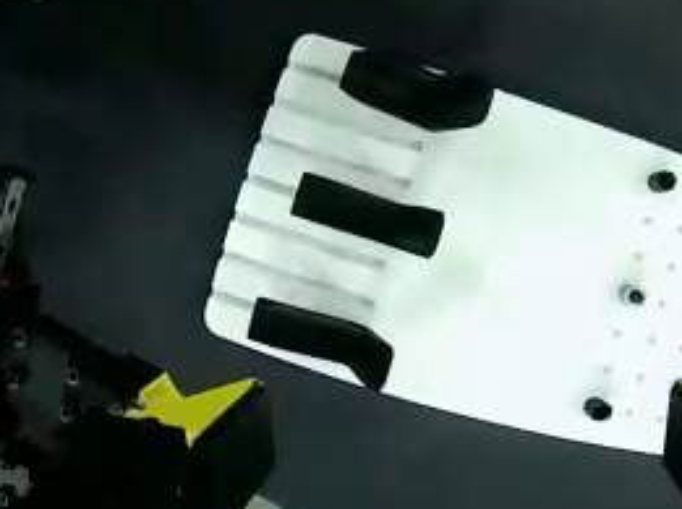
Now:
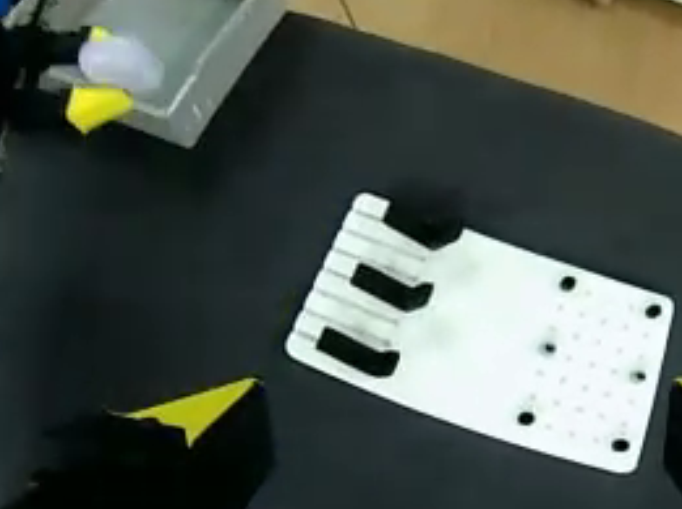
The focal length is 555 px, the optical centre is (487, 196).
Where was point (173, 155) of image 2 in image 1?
[23, 17]
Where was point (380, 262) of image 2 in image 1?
[342, 158]
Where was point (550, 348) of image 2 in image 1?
[634, 293]
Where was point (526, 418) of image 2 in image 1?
[598, 407]
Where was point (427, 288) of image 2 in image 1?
[429, 212]
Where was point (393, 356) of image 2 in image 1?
[377, 344]
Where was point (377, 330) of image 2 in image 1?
[349, 280]
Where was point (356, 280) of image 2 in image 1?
[304, 201]
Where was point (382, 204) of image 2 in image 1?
[342, 51]
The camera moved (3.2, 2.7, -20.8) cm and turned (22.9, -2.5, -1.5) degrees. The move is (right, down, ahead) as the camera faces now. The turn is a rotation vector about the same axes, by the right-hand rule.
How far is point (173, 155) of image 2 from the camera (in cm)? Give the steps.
Match in image 1: (23, 17)
Lens distortion: too large to triangulate
Depth ≈ 49.5 cm
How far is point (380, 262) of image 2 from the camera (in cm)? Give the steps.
Match in image 1: (342, 158)
Lens distortion: small
Corrected for the turn = (342, 158) rotated by (-22.9, 2.5, 1.5) degrees = (359, 382)
Disparity in y = 382 - 262 = 120 px
Pixels from centre = 382 - 196 = 186 px
Depth = (focal length × move down - pixels from centre × move ahead) / disparity = (555 × 2.7 - 186 × (-20.8)) / 120 = (1498.5 - (-3868.8)) / 120 = 5367.3 / 120 = 44.7 cm
